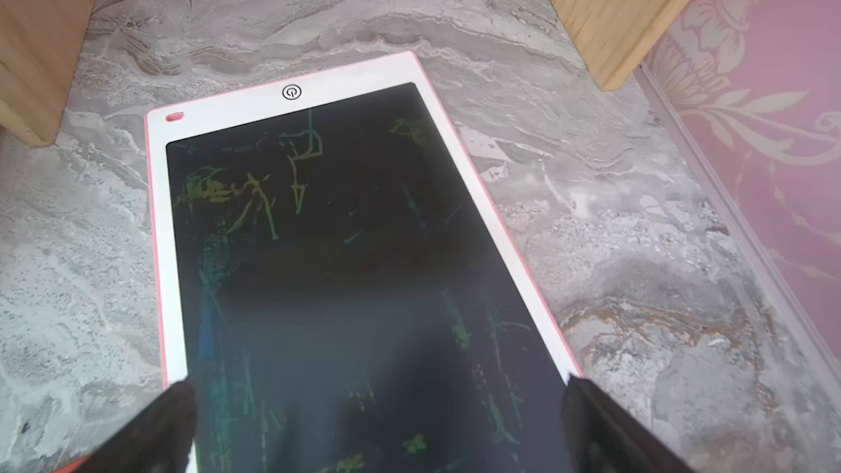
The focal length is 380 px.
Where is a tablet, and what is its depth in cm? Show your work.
Location: (359, 329)
Edge pixels: (160, 313), (535, 287)
Size in the image = sqrt((535 - 160)**2 + (313 - 287)**2) = 376 px
Actual size ~ 19.5 cm
Distance = focal length * actual size / size in the image = 380 * 19.5 / 376 = 19.7 cm
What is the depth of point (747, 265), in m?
0.222
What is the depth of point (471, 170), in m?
0.238
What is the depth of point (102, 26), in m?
0.283
